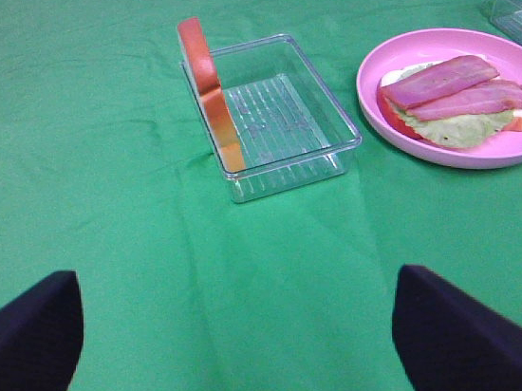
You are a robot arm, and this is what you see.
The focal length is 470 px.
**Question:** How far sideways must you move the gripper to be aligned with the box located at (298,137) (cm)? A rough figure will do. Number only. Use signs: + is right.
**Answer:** 7

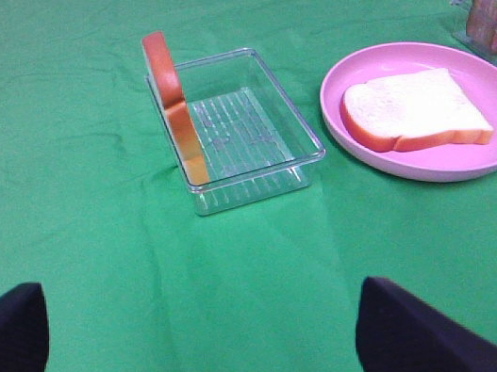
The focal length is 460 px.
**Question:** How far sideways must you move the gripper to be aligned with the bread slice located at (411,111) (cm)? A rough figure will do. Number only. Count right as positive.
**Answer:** 23

